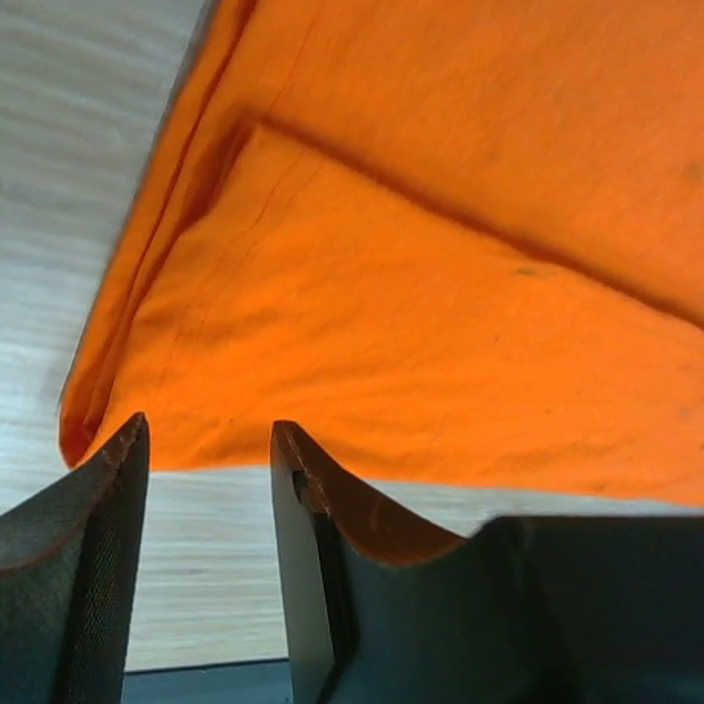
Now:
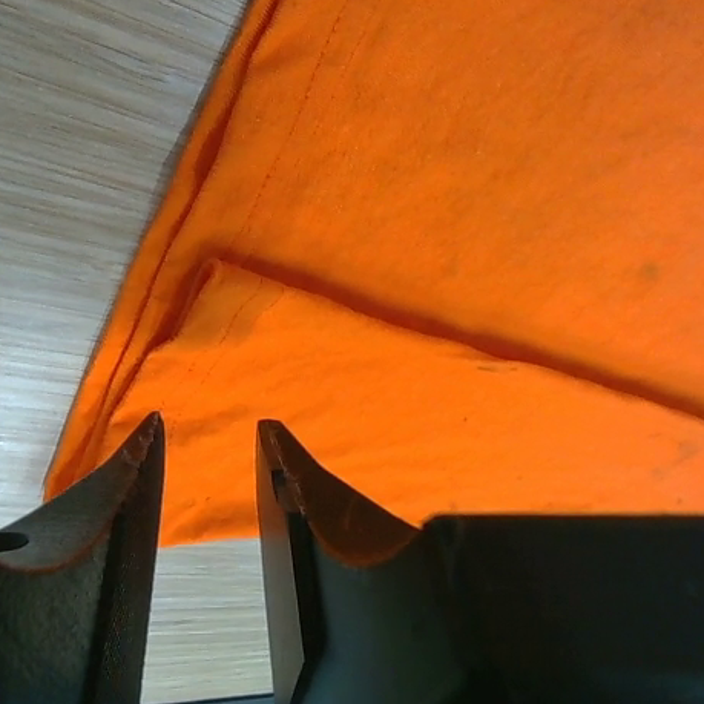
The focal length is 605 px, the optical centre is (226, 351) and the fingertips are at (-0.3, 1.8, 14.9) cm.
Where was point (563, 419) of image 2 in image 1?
[597, 341]
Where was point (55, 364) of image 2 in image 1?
[77, 252]
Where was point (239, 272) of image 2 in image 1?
[279, 137]
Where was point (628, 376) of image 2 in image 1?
[664, 295]
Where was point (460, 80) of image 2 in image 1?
out of view
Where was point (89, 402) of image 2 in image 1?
[113, 298]
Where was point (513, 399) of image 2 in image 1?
[546, 316]
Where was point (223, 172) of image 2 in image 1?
[266, 14]
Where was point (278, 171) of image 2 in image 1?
[322, 19]
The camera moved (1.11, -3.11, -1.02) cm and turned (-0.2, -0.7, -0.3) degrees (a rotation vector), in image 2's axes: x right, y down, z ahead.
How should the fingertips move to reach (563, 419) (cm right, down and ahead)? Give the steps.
In image 1: (597, 341)
Lens distortion: small
With the camera's turn undone = (597, 341) rotated by (0.2, 0.7, 0.3) degrees = (607, 341)
Disparity in y = 341 - 419 = -78 px
Pixels from centre = 341 - 351 = -10 px
Depth = (focal length × move down - pixels from centre × move ahead) / disparity = (605 × (-3.11) - (-10) × (-1.02)) / (-78) = (-1881.55 - 10.2) / (-78) = -1891.75 / (-78) = 24.3 cm
Right of the camera = (x - centre x) × depth / focal length = (563 - 226) × 24.3 / 605 = 13.5 cm
Down from the camera = (y - centre y) × depth / focal length = (419 - 351) × 24.3 / 605 = 2.7 cm
From the fingertips = (right, down, depth) - fingertips = (13.5, 2.7, 24.3) - (-0.3, 1.8, 14.9) = (13.8, 0.9, 9.4) cm
If I closed now, would that point be between the fingertips? no
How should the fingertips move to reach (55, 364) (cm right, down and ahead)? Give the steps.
In image 1: (77, 252)
Lens distortion: small
With the camera's turn undone = (77, 252) rotated by (0.2, 0.7, 0.3) degrees = (85, 249)
Disparity in y = 249 - 364 = -115 px
Pixels from centre = 249 - 351 = -102 px
Depth = (focal length × move down - pixels from centre × move ahead) / disparity = (605 × (-3.11) - (-102) × (-1.02)) / (-115) = (-1881.55 - 104.04) / (-115) = -1985.59 / (-115) = 17.3 cm
Right of the camera = (x - centre x) × depth / focal length = (55 - 226) × 17.3 / 605 = -4.9 cm
Down from the camera = (y - centre y) × depth / focal length = (364 - 351) × 17.3 / 605 = 0.4 cm
From the fingertips = (right, down, depth) - fingertips = (-4.9, 0.4, 17.3) - (-0.3, 1.8, 14.9) = (-4.6, -1.4, 2.4) cm
If I closed now, would that point be between the fingertips? no
